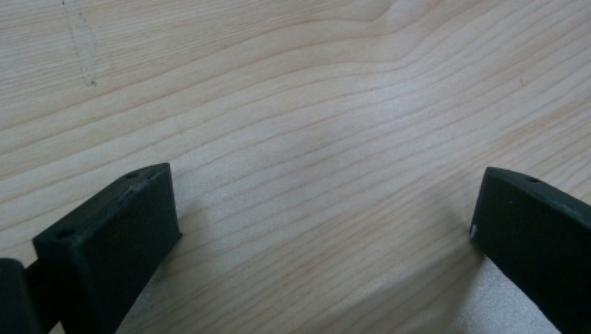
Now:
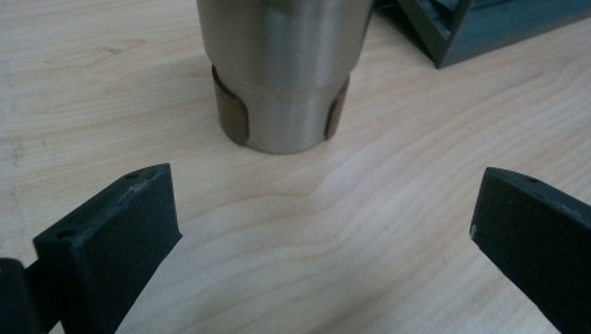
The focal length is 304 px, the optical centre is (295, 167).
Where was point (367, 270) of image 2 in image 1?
[437, 87]
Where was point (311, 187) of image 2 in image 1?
[376, 14]
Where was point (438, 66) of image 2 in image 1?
out of view
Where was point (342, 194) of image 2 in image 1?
[410, 20]
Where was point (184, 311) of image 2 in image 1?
[254, 111]
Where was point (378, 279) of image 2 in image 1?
[449, 94]
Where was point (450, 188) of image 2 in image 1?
[535, 18]
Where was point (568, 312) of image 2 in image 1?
on the gripper
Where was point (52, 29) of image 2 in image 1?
out of view
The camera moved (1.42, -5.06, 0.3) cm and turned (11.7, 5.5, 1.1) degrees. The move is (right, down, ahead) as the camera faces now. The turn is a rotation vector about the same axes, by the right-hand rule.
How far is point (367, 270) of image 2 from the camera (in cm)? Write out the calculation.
In image 1: (437, 87)
Lens distortion: small
Without the rotation = (437, 87) rotated by (-11.7, -5.5, -1.1) degrees = (398, 150)
Shift in y = 150 - 270 = -120 px
Pixels from centre = 150 - 167 = -17 px
Depth = (focal length × move down - pixels from centre × move ahead) / shift = (304 × (-5.06) - (-17) × 0.3) / (-120) = (-1538.24 - (-5.1)) / (-120) = -1533.14 / (-120) = 12.8 cm
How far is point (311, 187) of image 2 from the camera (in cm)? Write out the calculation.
In image 1: (376, 14)
Lens distortion: small
Without the rotation = (376, 14) rotated by (-11.7, -5.5, -1.1) degrees = (338, 86)
Shift in y = 86 - 187 = -101 px
Pixels from centre = 86 - 167 = -81 px
Depth = (focal length × move down - pixels from centre × move ahead) / shift = (304 × (-5.06) - (-81) × 0.3) / (-101) = (-1538.24 - (-24.3)) / (-101) = -1513.94 / (-101) = 15.0 cm
